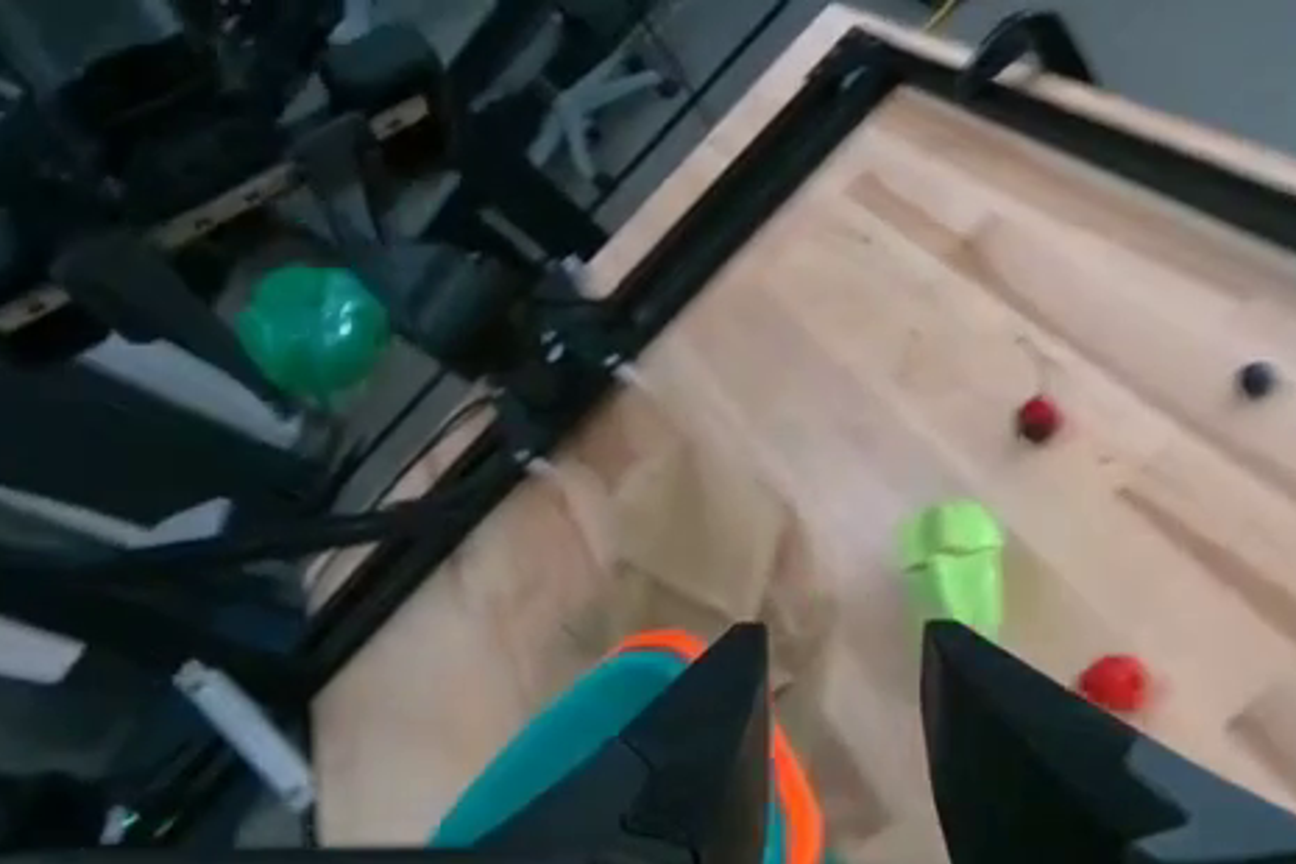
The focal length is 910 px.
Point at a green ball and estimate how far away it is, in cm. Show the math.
Position in the image: (316, 316)
Opposite edges: (266, 375), (359, 282)
Size in the image = √((359 - 266)² + (375 - 282)²) = 132 px
Real size ≈ 4.9 cm
Distance from the camera = focal length × real size / size in the image = 910 × 4.9 / 132 = 33.8 cm
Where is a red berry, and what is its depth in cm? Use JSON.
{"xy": [1116, 681], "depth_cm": 36.8}
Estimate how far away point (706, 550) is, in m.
0.52
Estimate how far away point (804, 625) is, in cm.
49.9
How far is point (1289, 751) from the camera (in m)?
0.33
